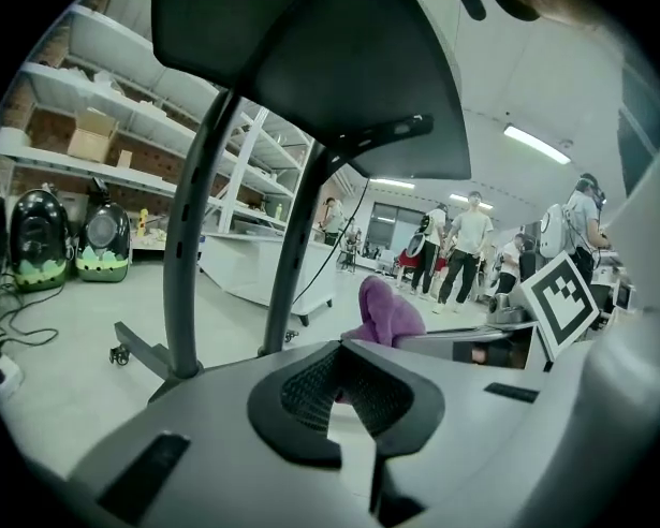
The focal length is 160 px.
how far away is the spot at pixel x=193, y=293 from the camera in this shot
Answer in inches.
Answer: 8.3
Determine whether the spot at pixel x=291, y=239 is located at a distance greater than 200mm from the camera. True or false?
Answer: True.
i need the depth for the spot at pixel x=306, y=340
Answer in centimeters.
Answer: 67.9
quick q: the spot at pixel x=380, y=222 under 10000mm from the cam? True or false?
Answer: True.
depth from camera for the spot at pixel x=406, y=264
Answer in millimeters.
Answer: 2919
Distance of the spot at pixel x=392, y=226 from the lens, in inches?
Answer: 200.9
